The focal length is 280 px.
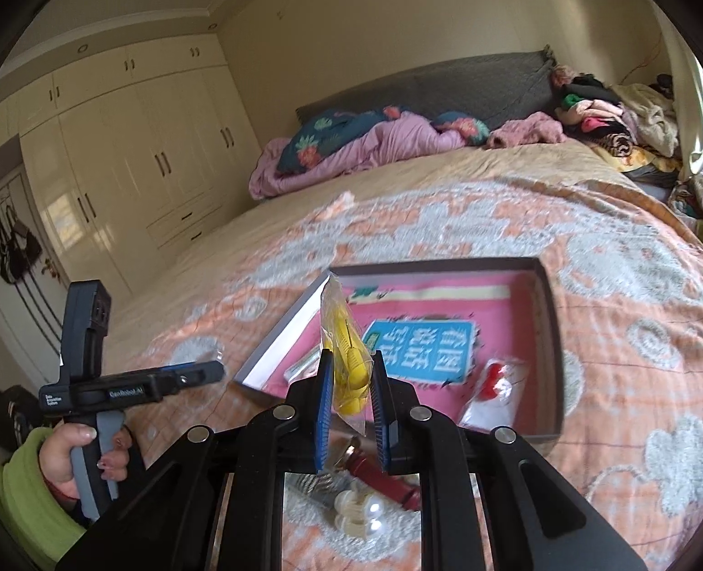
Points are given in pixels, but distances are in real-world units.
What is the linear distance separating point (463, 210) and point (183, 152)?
244.7cm

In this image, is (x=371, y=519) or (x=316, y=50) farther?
(x=316, y=50)

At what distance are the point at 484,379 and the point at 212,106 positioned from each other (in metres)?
3.057

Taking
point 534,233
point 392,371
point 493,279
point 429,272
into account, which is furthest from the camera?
point 534,233

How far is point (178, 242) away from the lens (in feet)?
6.667

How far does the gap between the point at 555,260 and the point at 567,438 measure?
0.871 ft

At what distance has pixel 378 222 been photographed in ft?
2.097

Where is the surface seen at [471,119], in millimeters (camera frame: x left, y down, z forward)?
(-640, -887, 1202)

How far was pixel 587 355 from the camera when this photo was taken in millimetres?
182

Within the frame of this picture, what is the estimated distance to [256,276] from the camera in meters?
0.608

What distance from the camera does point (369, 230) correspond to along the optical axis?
608mm

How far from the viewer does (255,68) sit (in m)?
2.110

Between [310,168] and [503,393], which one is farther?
[310,168]

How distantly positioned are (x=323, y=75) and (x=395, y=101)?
0.796m

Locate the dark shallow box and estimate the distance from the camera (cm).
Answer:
(551, 319), 20.7 cm

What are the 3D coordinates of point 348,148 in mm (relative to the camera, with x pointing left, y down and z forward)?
(19, -768, 1436)

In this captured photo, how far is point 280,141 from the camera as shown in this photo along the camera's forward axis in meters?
1.665

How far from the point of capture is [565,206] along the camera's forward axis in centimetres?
43.7
